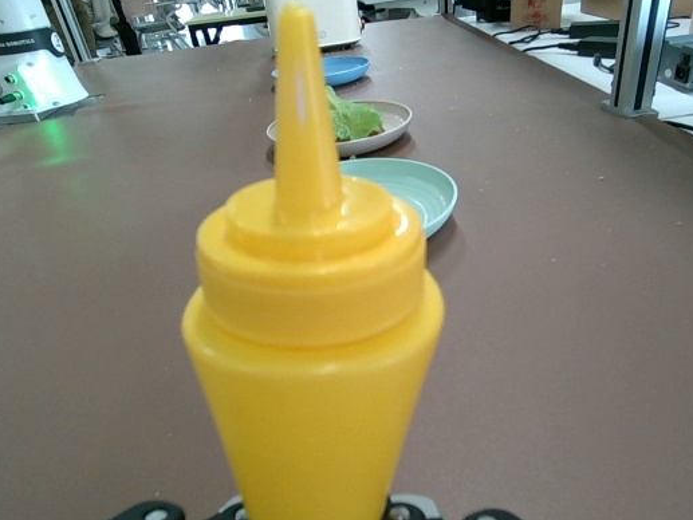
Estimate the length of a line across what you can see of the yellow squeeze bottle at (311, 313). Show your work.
Physical size ~ 3.5 cm
Opposite edges: (201, 281), (433, 349)
Size in the image = sqrt((433 - 201)**2 + (349 - 281)**2) = 242 px
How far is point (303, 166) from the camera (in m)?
0.07
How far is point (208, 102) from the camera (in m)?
0.99
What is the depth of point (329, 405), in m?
0.07
